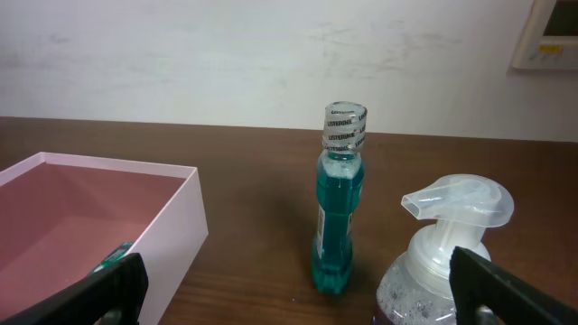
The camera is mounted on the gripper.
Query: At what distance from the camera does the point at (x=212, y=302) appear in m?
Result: Its depth is about 0.272 m.
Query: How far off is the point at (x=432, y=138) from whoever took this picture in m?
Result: Depth: 0.593 m.
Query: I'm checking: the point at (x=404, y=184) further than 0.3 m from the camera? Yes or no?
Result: yes
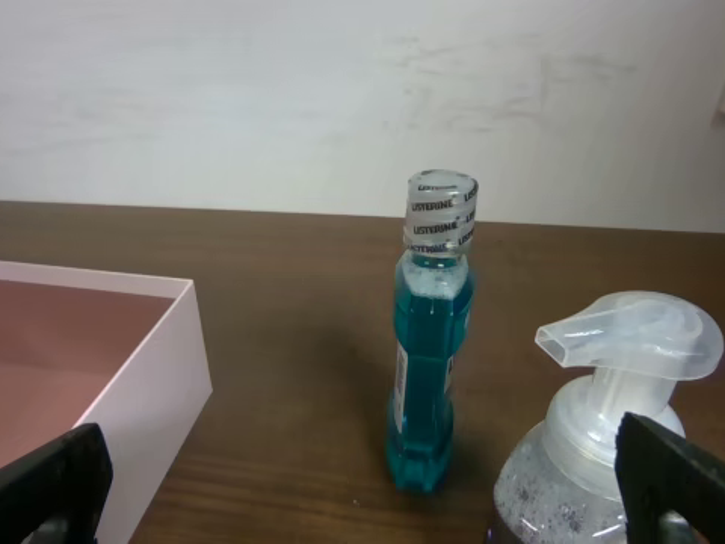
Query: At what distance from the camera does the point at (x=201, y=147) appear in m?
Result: Its depth is about 0.594 m.
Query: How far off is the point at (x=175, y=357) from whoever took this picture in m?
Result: Depth: 0.284 m.
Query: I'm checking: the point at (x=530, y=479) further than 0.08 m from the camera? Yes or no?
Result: yes
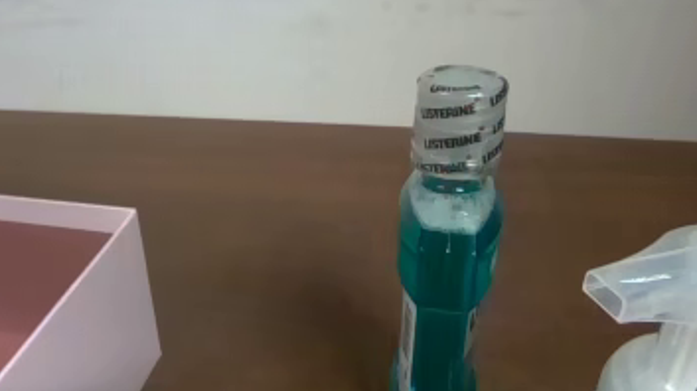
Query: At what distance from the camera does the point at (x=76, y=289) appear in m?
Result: Its depth is about 0.251 m.
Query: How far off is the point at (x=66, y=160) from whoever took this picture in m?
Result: Depth: 0.554 m.
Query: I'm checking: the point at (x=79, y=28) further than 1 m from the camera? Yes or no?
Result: no
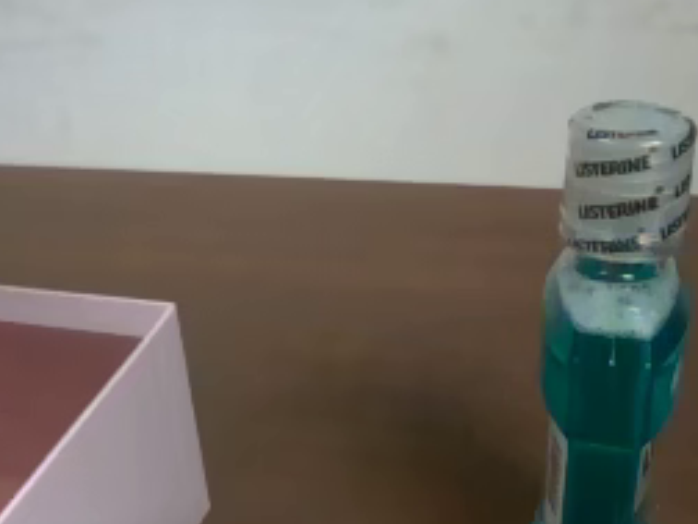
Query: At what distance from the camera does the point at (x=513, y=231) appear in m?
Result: Its depth is about 0.558 m.
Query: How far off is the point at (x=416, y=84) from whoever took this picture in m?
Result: Depth: 0.596 m.
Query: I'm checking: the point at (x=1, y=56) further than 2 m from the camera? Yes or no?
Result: no
